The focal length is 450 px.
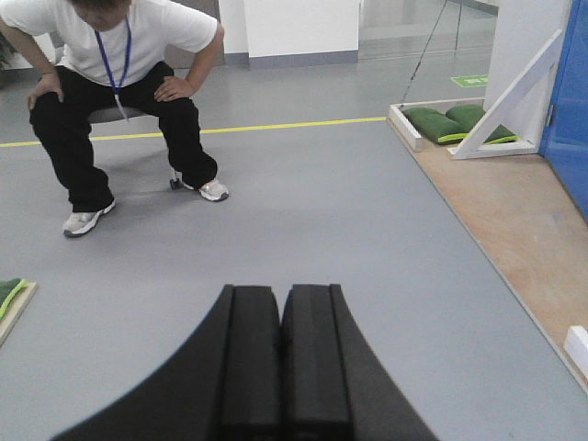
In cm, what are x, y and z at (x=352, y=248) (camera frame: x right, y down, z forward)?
(25.2, 17.6, 164.6)

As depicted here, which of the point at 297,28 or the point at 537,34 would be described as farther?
the point at 297,28

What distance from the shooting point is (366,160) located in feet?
7.435

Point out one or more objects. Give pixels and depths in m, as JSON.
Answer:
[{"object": "blue strip", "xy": [574, 102], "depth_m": 1.816}, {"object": "person", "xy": [120, 92], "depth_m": 1.781}]

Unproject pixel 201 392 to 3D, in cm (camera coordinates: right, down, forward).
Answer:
(-1.7, 3.9, 9.4)

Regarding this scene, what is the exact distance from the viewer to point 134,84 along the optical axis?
1.768 meters

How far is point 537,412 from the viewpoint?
1.048 metres

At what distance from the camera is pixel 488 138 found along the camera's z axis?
7.383ft

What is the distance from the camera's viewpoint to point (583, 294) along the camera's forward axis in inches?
53.12

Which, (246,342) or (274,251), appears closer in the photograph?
(246,342)

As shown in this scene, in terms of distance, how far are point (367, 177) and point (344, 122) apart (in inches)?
28.71

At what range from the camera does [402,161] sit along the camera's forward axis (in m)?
2.227

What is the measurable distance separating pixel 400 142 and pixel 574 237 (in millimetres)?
1013

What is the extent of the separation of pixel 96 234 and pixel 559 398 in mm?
1629

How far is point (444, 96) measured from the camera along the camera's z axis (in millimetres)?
3094

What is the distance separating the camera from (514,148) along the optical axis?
216.8 cm

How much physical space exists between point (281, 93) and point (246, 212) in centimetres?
168.3

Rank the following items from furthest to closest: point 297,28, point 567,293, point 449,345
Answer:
point 297,28, point 567,293, point 449,345
